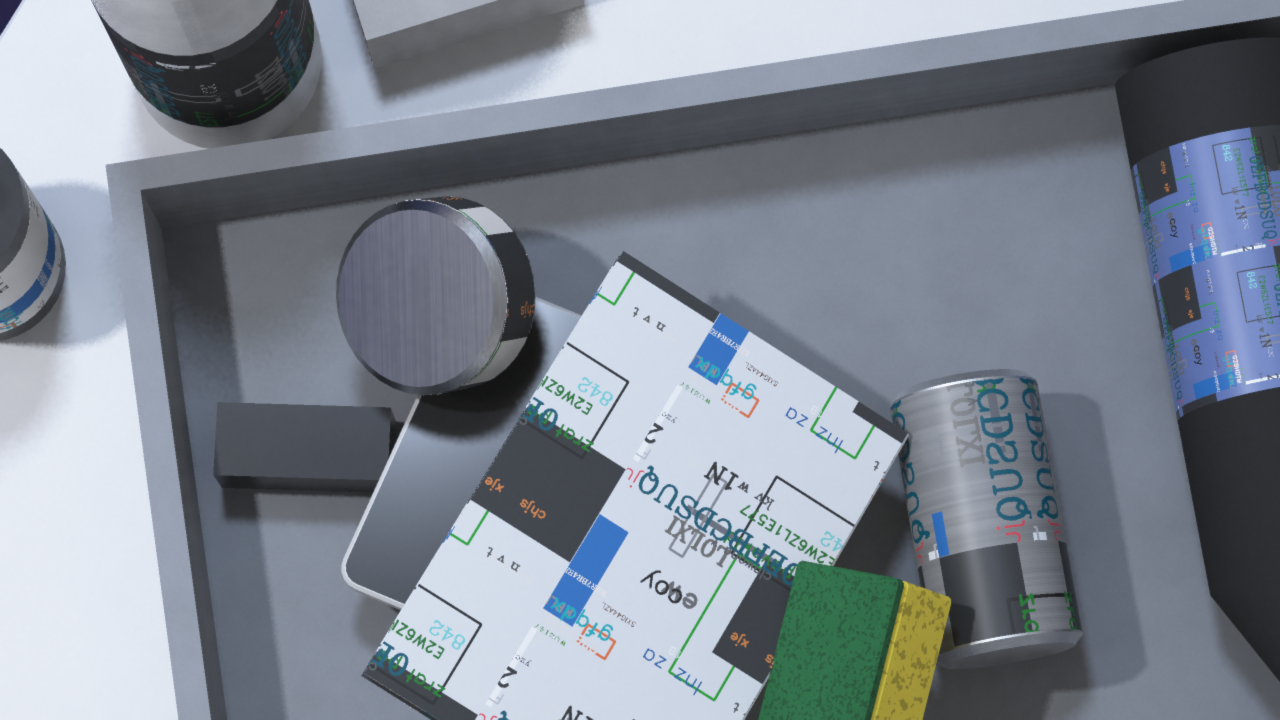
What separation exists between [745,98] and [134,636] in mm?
364

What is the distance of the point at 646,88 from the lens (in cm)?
171.7

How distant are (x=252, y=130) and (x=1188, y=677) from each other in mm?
487

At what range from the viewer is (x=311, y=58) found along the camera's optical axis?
1.76 metres

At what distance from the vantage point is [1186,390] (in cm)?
169.9

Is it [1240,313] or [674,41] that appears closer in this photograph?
[1240,313]

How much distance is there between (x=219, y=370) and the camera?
1.77 meters

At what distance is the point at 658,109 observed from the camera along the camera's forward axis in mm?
1715

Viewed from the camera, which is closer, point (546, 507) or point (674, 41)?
point (546, 507)

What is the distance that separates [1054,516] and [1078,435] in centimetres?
7.0

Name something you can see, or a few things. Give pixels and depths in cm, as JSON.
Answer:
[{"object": "can", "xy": [435, 295], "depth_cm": 168.2}]

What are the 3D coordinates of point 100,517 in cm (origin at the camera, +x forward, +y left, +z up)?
(175.6, 24.3, -7.1)

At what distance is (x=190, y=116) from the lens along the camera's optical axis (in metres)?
1.74

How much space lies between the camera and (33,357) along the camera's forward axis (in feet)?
5.81

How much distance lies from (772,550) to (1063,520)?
0.15m

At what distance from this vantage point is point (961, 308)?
1.77 m

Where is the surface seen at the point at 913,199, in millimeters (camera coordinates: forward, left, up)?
(1780, -125, 73)

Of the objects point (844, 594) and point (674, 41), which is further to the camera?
point (674, 41)
